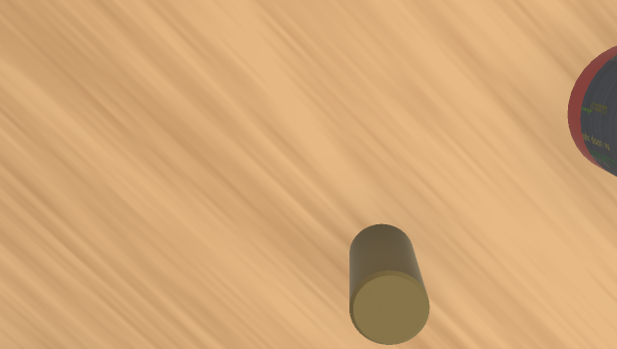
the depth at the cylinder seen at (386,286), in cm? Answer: 21.7 centimeters
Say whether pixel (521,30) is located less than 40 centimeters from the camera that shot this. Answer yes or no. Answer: yes
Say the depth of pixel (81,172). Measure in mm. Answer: 277 millimeters
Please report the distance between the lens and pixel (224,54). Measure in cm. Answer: 26.2 centimeters
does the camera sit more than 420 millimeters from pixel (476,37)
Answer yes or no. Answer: no
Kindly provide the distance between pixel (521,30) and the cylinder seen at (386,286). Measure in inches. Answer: 4.7 inches
